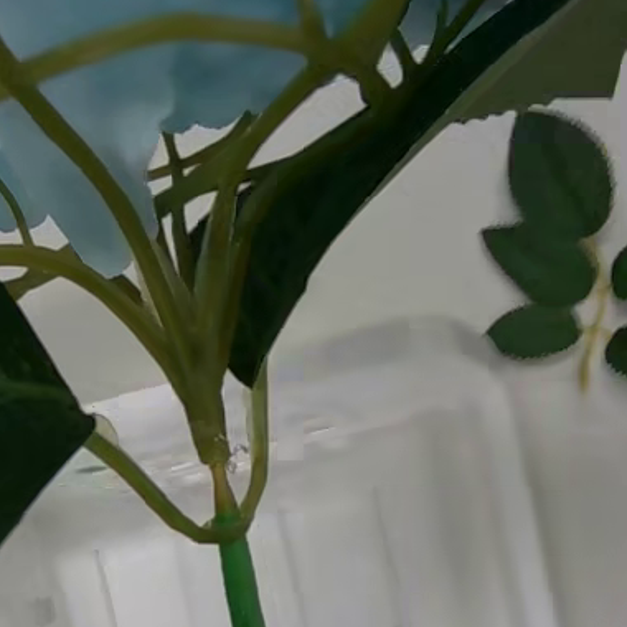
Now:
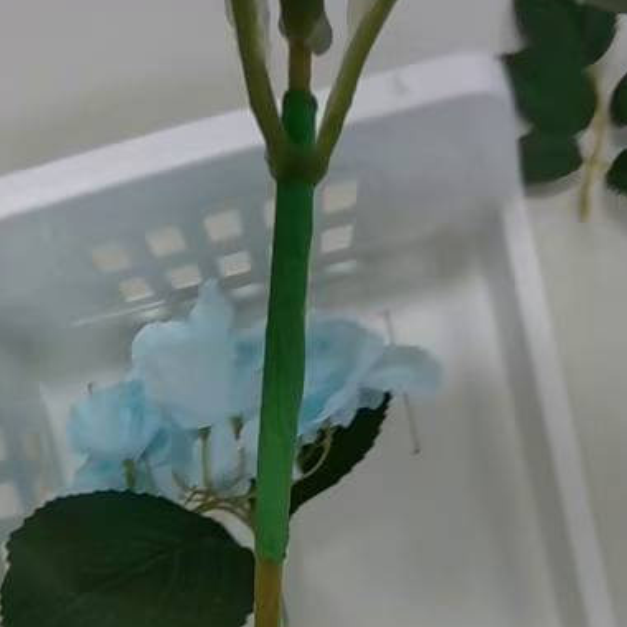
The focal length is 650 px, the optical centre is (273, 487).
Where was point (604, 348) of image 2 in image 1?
[603, 525]
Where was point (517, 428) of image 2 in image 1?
[504, 607]
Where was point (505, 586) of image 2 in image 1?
out of view
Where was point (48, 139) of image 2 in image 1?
[62, 315]
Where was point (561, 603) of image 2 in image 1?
out of view
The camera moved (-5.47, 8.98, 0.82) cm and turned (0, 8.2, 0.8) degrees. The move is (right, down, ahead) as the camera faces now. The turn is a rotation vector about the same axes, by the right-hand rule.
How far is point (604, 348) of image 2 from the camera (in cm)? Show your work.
Match in image 1: (603, 525)
Lens distortion: small
Corrected for the turn = (603, 525) rotated by (0, -8.2, -0.8) degrees = (494, 519)
Shift in y = 519 - 348 = 171 px
Pixels from centre = 519 - 487 = 32 px
Depth = (focal length * move down - pixels from centre * move ahead) / shift = (650 * 8.98 - 32 * 0.82) / 171 = (5837 - 26.24) / 171 = 5810.76 / 171 = 34.0 cm
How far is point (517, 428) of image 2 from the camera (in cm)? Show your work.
Match in image 1: (504, 607)
Lens distortion: small
Corrected for the turn = (504, 607) rotated by (0, -8.2, -0.8) degrees = (405, 600)
Shift in y = 600 - 428 = 172 px
Pixels from centre = 600 - 487 = 113 px
Depth = (focal length * move down - pixels from centre * move ahead) / shift = (650 * 8.98 - 113 * 0.82) / 172 = (5837 - 92.66) / 172 = 5744.34 / 172 = 33.4 cm
